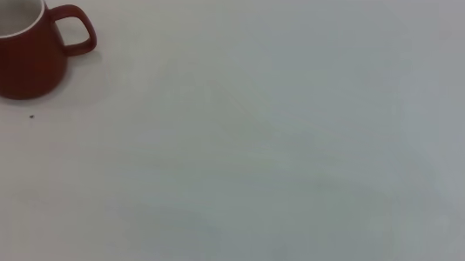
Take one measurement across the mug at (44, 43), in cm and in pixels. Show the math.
Real size ≈ 9.0 cm
Edges: (44, 3), (44, 94)
Size in the image = 94 − 3 = 91 px
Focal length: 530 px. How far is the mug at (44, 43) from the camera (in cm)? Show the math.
Distance from the camera = focal length × real size / size in the image = 530 × 9.0 / 91 = 52.4 cm
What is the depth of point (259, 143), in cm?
54.9
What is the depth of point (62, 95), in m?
0.556
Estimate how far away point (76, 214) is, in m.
0.491
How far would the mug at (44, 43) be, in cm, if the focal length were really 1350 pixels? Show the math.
Distance from the camera = focal length × real size / size in the image = 1350 × 9.0 / 91 = 133.5 cm
